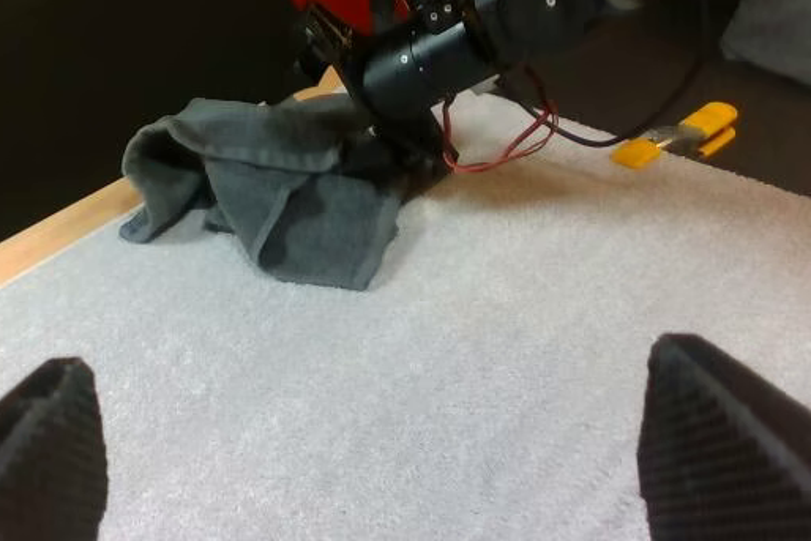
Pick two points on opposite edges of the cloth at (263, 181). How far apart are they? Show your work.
Physical size ≈ 21.2 cm
Endpoints: (124, 164), (401, 198)
Apparent size = √((401 − 124)² + (198 − 164)²) = 279 px
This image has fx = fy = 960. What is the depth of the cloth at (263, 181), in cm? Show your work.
Distance from the camera = focal length × physical size ÷ apparent size = 960 × 21.2 ÷ 279 = 72.9 cm
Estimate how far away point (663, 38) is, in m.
1.469
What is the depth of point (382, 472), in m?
0.526
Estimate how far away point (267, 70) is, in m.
1.602
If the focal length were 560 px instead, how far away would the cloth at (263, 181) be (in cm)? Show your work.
Distance from the camera = focal length × physical size ÷ apparent size = 560 × 21.2 ÷ 279 = 42.6 cm
